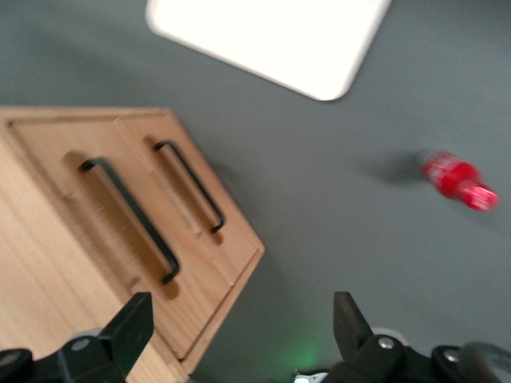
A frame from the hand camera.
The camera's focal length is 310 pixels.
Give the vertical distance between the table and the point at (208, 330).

Measured up from the table, the point at (208, 330) is at 10.5 inches.

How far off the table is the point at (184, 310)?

The point at (184, 310) is 11.1 inches above the table.

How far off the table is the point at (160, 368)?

Measured up from the table, the point at (160, 368) is at 13.6 inches.

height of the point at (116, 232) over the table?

Relative to the table, the height of the point at (116, 232) is 11.6 inches.

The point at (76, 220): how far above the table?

Relative to the table, the height of the point at (76, 220) is 12.8 inches.

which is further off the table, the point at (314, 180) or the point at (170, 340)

The one that's higher is the point at (170, 340).

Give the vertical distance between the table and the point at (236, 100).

Measured up from the table, the point at (236, 100) is at 0.0 inches.

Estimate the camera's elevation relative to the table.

The camera is 21.7 inches above the table.

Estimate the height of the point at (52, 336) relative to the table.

Relative to the table, the height of the point at (52, 336) is 14.1 inches.

